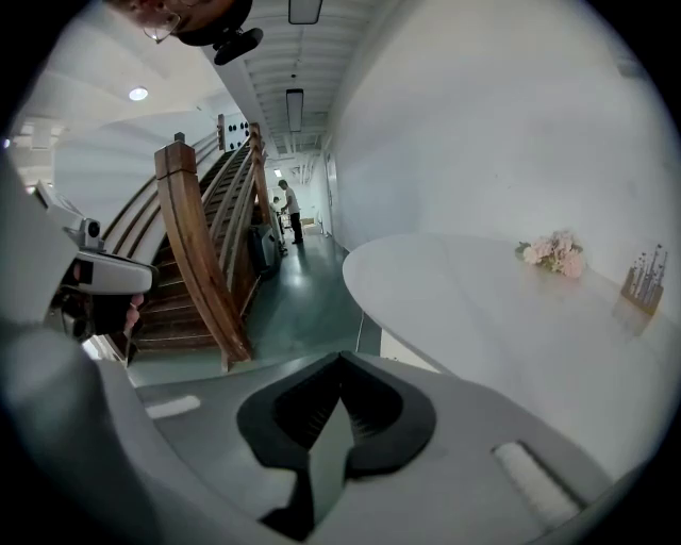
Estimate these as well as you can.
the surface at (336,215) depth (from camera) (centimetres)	297.8
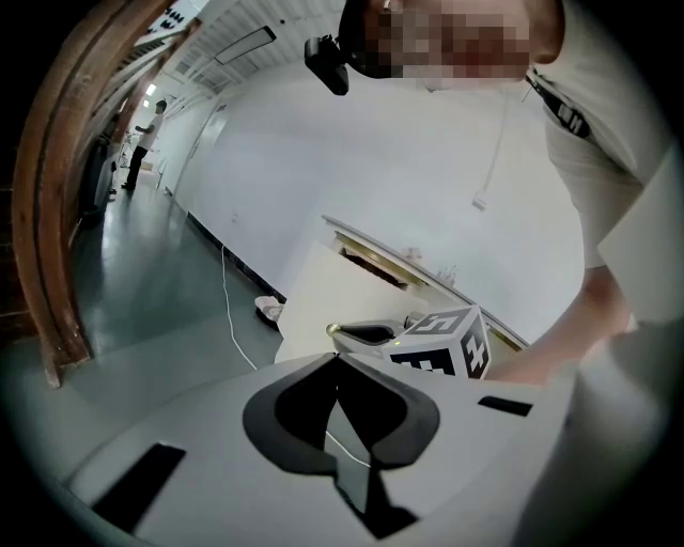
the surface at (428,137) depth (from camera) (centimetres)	84.3
